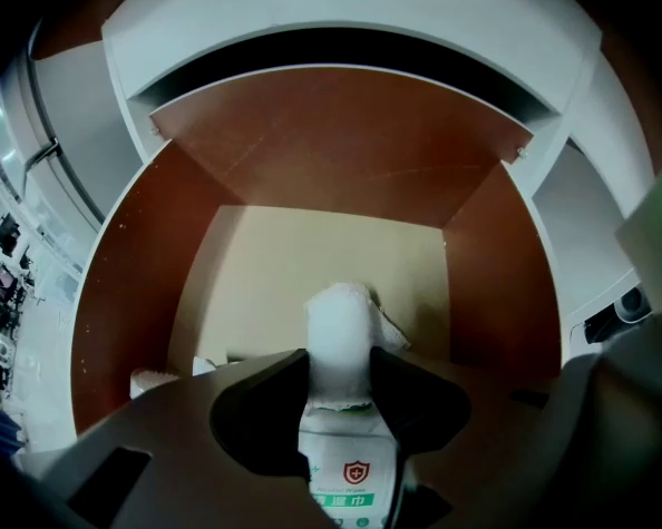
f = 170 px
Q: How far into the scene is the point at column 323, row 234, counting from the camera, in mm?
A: 164
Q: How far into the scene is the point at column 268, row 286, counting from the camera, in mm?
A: 145
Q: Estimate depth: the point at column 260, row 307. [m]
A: 0.137
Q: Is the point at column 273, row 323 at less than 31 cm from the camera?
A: Yes
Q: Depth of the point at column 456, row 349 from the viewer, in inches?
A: 4.4
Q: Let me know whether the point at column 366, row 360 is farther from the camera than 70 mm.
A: Yes
